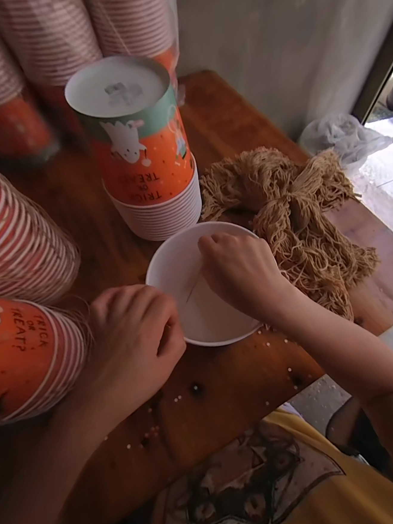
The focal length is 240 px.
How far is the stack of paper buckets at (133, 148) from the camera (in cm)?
40.2
